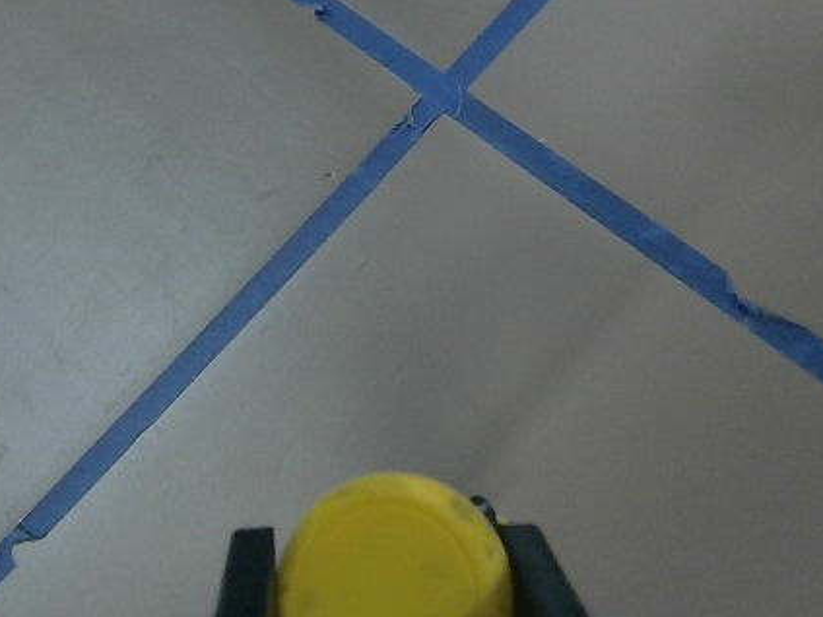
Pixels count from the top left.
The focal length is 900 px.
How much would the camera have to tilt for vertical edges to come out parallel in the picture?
71°
